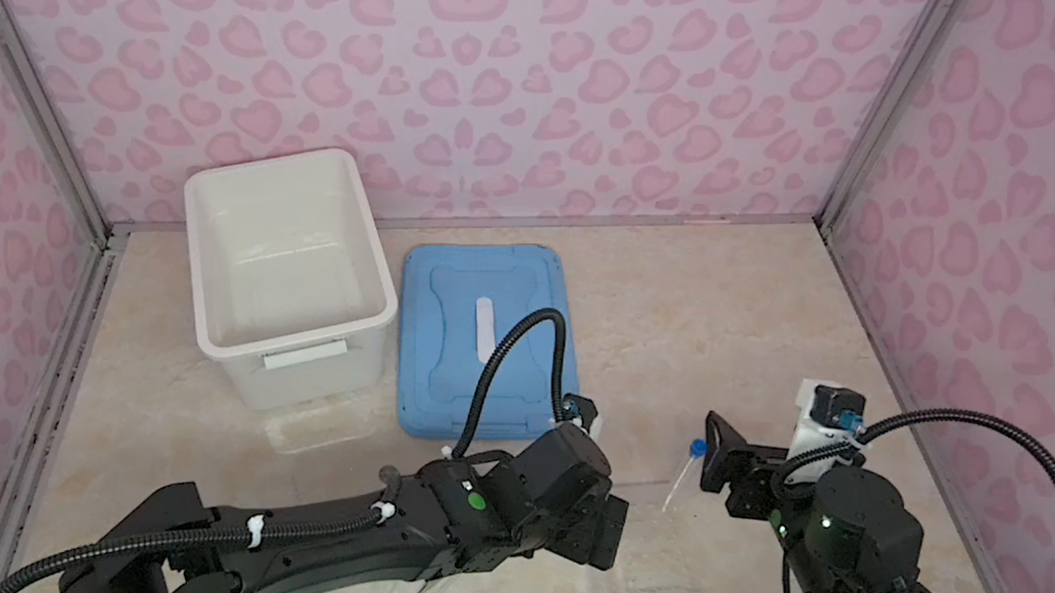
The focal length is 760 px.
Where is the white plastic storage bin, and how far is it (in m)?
(290, 284), 1.154 m
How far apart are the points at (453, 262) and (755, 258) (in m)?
0.478
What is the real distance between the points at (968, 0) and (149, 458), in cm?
117.4
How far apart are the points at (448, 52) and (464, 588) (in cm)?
68.6
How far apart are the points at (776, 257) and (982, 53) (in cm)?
38.0
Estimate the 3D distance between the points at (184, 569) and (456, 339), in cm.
62.6
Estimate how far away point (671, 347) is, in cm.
108.2
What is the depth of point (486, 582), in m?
0.874
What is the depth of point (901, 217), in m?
1.101
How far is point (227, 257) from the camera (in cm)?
114.9
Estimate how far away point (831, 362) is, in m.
1.066
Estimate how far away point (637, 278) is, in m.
1.171
